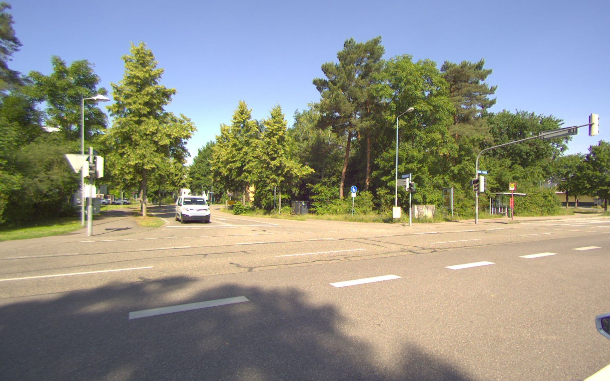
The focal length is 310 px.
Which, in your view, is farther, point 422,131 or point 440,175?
point 440,175

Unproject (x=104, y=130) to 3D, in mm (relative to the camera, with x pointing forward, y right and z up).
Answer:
(22944, -14863, 4358)

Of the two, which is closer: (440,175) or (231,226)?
(231,226)

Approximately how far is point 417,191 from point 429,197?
9.42 ft

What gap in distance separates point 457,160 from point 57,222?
34.0 m

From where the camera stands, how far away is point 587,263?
7003mm

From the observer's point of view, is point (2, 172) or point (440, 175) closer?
point (2, 172)

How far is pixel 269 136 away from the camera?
2926 centimetres

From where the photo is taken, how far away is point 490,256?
7.69 meters

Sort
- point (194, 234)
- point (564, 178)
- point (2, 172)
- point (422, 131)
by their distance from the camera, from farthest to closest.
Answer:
point (564, 178)
point (422, 131)
point (2, 172)
point (194, 234)

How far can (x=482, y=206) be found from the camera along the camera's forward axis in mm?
31007

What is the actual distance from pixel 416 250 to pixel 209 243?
6.40 m

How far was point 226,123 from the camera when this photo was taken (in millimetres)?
40486

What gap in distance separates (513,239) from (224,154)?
34.1 m

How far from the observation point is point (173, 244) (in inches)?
392

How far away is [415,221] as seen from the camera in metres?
23.9

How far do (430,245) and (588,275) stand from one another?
13.3ft

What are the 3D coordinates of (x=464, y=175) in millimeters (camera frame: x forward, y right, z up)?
(31832, 15950, 1746)

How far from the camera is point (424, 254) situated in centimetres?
800

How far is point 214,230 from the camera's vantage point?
1495 cm

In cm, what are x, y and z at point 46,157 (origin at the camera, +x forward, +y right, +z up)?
(1874, -1563, 204)

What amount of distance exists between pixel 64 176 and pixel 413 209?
25032 millimetres

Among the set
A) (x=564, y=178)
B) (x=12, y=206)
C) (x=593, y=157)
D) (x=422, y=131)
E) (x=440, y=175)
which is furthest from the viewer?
(x=564, y=178)
